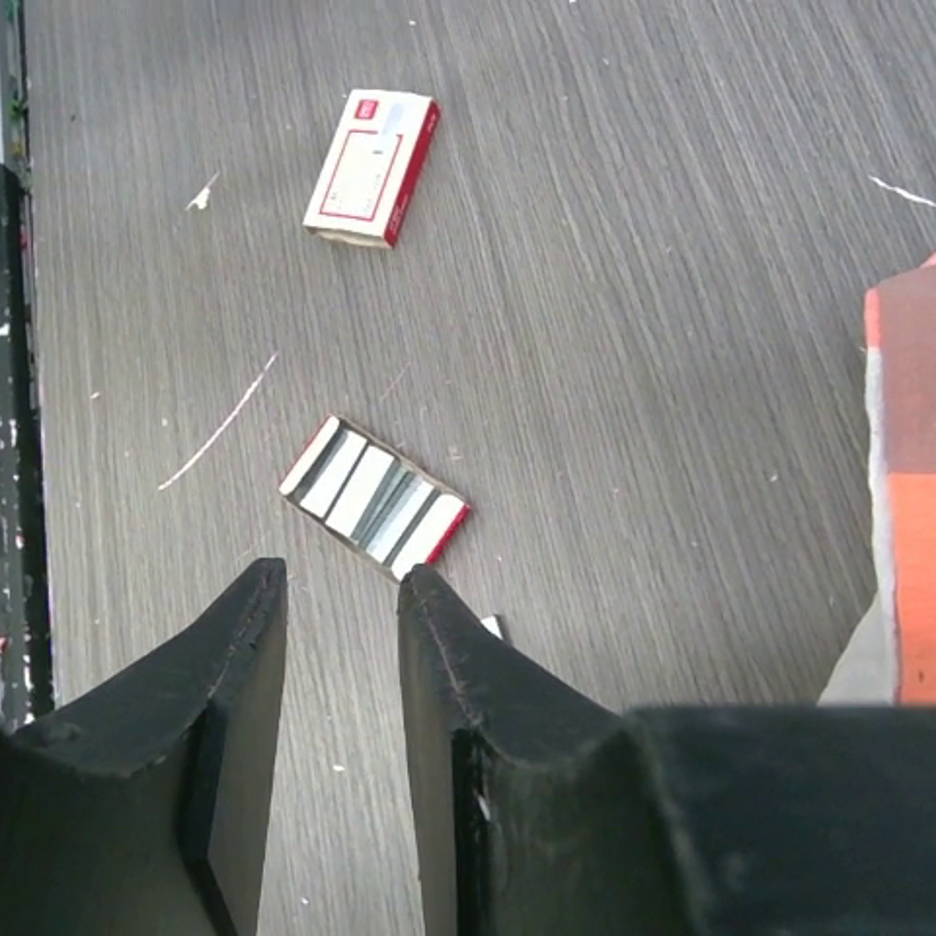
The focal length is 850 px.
Question: Please estimate the real-world length of the white-and-red box at pixel (390, 117), taking its longest visible dimension. Give it in mm. Roughly is fine.
Answer: 72

